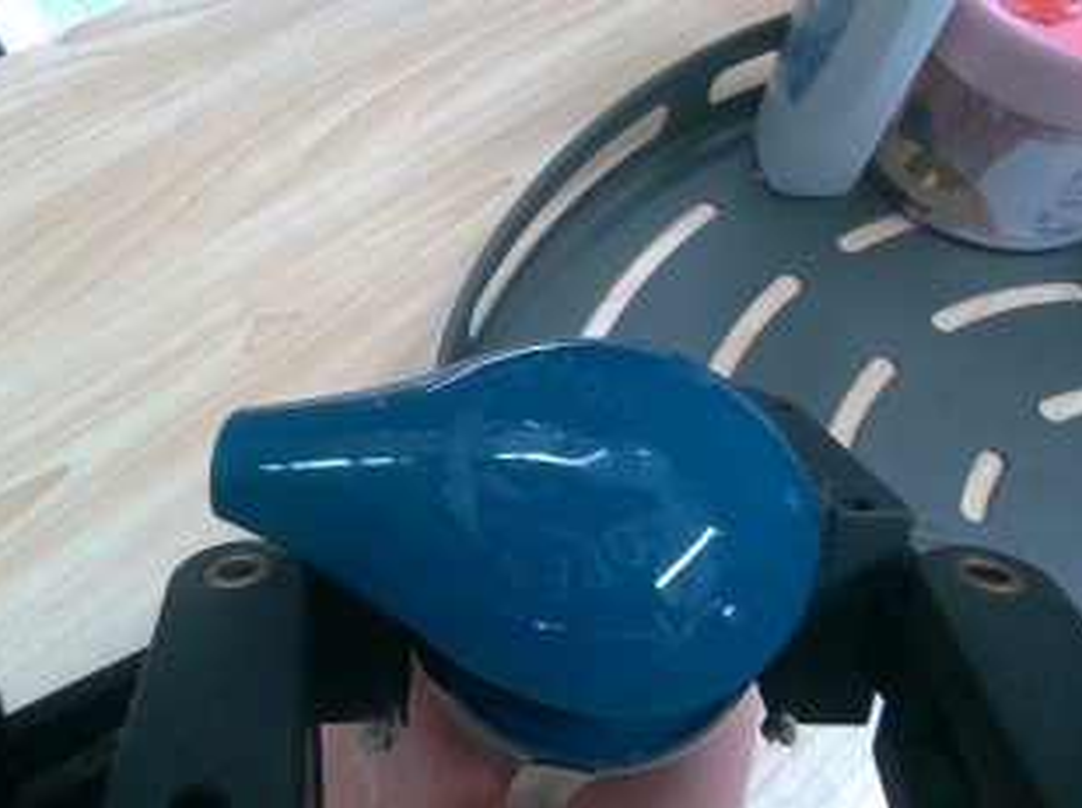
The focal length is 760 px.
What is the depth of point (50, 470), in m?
0.22
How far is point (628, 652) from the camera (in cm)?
6.5
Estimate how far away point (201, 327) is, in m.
0.25
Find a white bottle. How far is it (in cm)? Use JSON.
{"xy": [856, 50], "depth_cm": 21.3}
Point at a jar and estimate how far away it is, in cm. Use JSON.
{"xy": [1066, 96], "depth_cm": 20.5}
